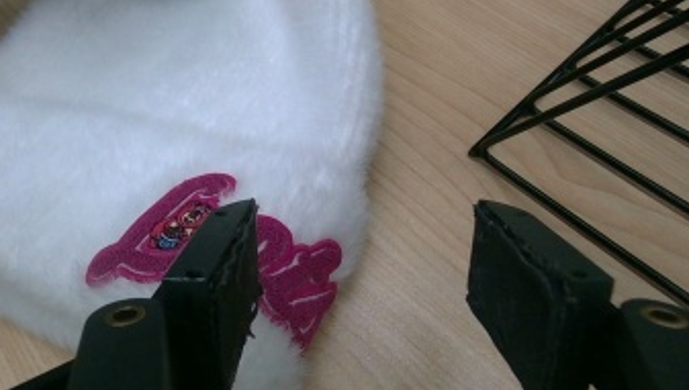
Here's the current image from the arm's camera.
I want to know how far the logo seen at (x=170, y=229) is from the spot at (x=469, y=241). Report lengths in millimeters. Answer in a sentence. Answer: From the logo seen at (x=170, y=229) to the spot at (x=469, y=241) it is 105 millimeters.
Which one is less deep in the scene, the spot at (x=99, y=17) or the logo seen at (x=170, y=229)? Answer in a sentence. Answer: In this photo, of the spot at (x=99, y=17) and the logo seen at (x=170, y=229), the one closer to the camera is the logo seen at (x=170, y=229).
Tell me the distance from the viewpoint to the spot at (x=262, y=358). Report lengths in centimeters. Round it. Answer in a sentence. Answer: The distance from the camera to the spot at (x=262, y=358) is 11 centimeters.
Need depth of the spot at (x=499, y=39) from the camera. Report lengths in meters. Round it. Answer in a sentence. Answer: The distance between the lens and the spot at (x=499, y=39) is 0.22 meters.
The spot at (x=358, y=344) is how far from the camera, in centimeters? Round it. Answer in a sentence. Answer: Seen from the camera, the spot at (x=358, y=344) lies at a depth of 15 centimeters.
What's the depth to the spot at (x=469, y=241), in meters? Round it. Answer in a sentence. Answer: Along the camera's viewing axis, the spot at (x=469, y=241) is 0.17 meters out.
